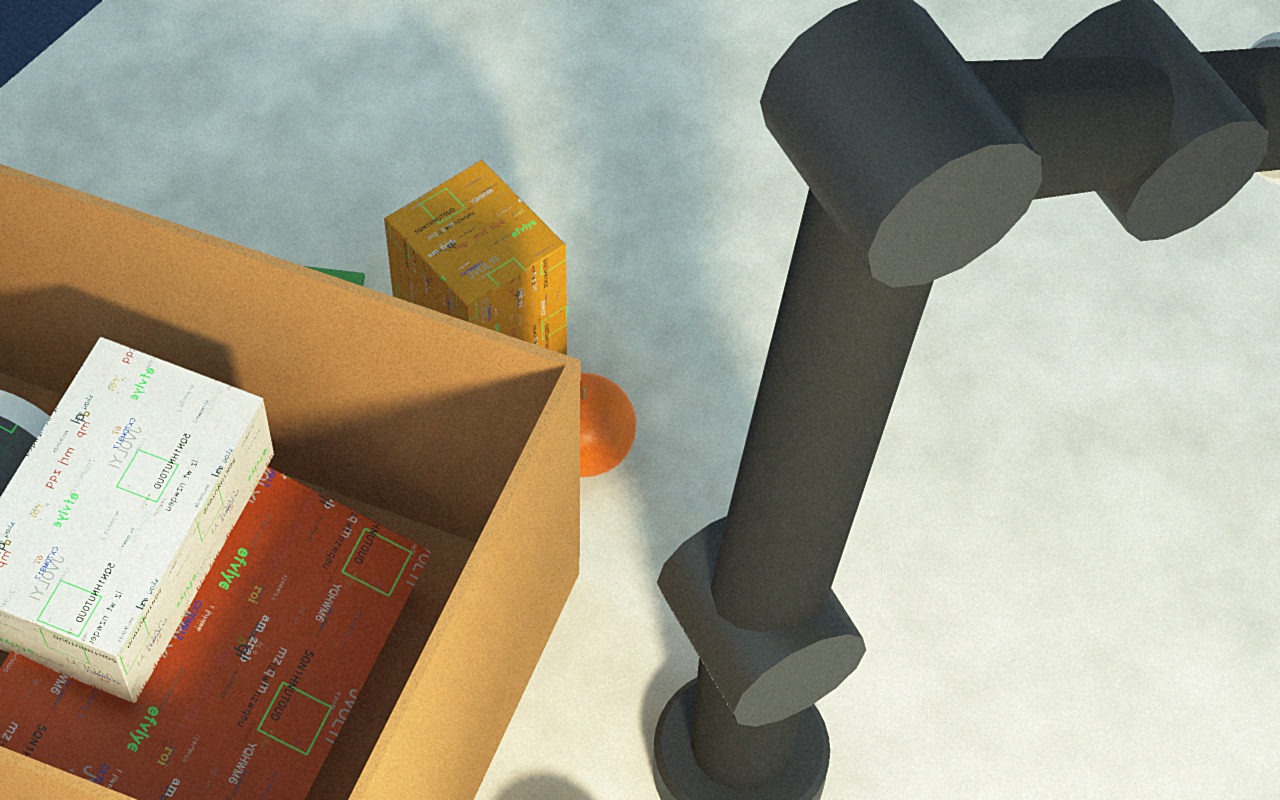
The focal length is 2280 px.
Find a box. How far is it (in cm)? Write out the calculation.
Pixel: (123, 514)
Edge pixels: (34, 660), (194, 372)
Size in the image = √((194 − 34)² + (660 − 372)²) = 329 px
Actual size ≈ 17.0 cm
Distance from the camera = focal length × actual size / size in the image = 2280 × 17.0 / 329 = 117.8 cm
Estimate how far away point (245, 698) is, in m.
1.206
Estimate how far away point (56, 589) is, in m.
1.140
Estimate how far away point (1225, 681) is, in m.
1.305
